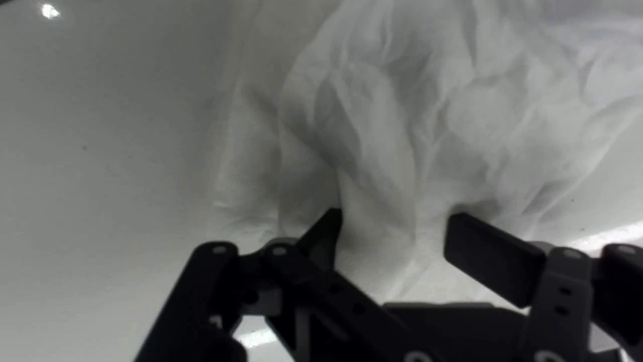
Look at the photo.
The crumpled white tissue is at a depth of 15.1 cm.
